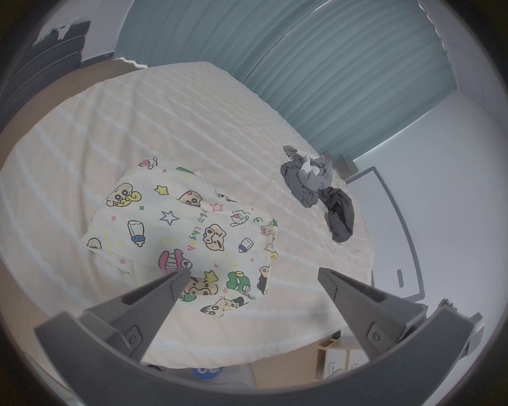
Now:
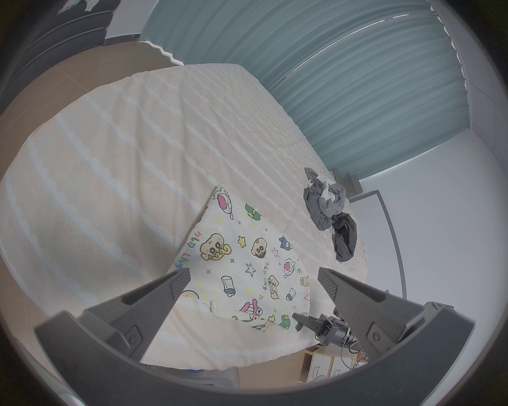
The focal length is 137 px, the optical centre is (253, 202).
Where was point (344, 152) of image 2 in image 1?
[332, 132]
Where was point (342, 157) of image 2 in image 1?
[331, 138]
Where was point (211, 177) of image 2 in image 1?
[155, 151]
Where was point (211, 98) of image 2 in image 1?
[167, 89]
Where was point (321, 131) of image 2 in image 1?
[303, 114]
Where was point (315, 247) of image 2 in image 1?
[300, 224]
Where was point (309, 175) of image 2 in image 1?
[289, 153]
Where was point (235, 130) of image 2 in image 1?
[190, 112]
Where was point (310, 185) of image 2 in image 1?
[289, 160]
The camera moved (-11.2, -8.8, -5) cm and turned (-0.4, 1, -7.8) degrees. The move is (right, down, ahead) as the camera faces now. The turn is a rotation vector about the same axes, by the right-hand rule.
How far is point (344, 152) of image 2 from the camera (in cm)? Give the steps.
Match in image 1: (332, 132)
Lens distortion: too large to triangulate
Depth by eye ≈ 146.4 cm
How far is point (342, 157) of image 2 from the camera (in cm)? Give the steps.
Match in image 1: (331, 138)
Lens distortion: too large to triangulate
Depth by eye ≈ 152.8 cm
